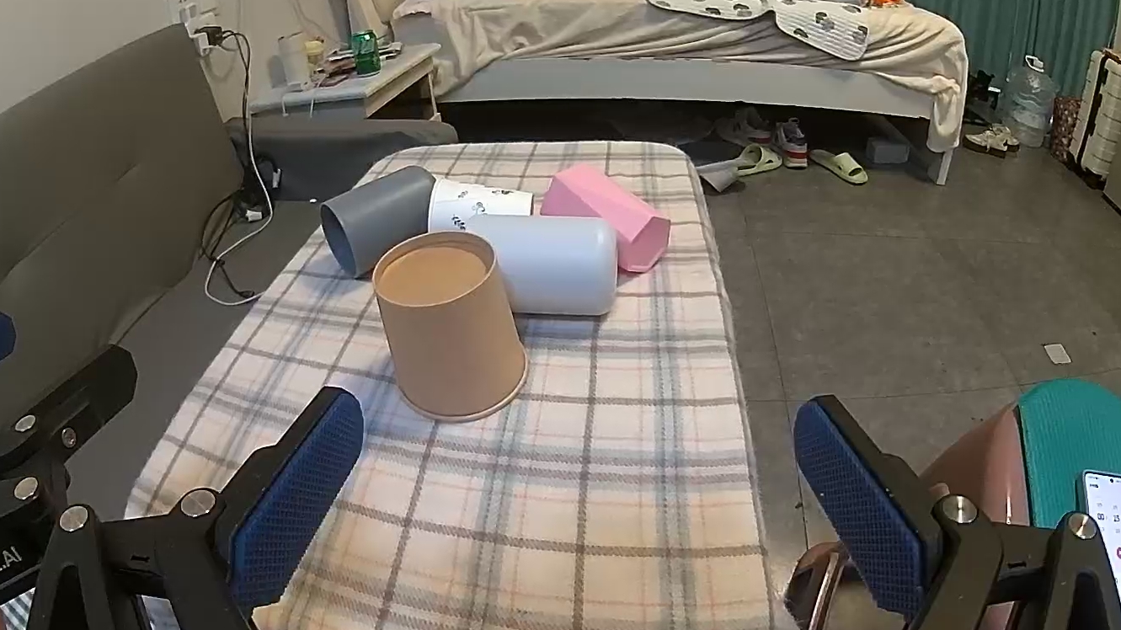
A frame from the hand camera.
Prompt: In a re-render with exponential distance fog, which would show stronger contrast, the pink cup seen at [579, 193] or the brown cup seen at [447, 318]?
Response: the brown cup

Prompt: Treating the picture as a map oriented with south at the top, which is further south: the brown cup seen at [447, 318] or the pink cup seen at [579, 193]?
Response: the pink cup

